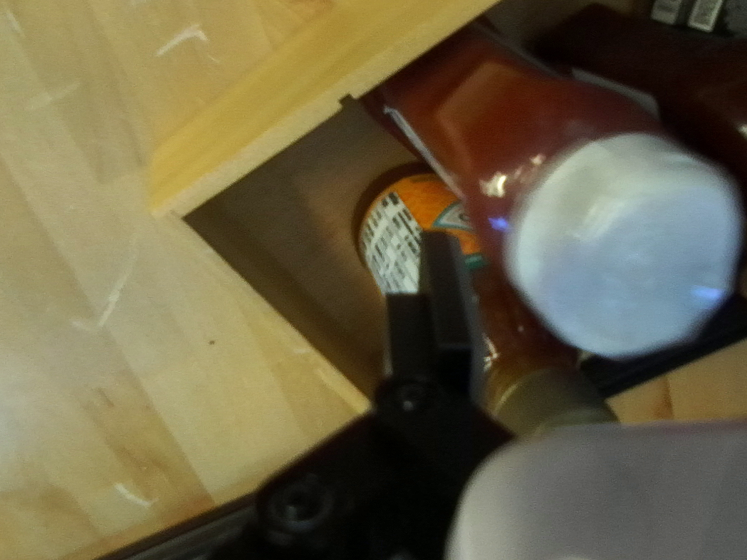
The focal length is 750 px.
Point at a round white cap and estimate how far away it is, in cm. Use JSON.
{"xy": [625, 232], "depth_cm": 15.7}
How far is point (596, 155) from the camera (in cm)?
16.0
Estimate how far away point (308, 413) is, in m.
0.37
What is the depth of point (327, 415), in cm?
37.7
